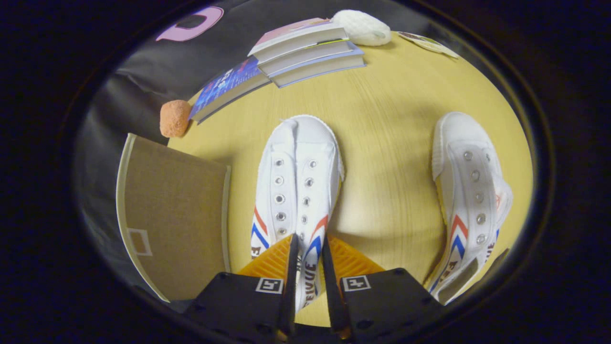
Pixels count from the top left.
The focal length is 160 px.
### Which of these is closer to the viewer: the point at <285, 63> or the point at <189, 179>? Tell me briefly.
The point at <189, 179> is closest.

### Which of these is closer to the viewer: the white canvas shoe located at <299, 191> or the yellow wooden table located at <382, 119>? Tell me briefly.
The white canvas shoe is closest.

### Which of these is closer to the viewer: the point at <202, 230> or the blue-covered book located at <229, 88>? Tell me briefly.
The point at <202, 230> is closest.

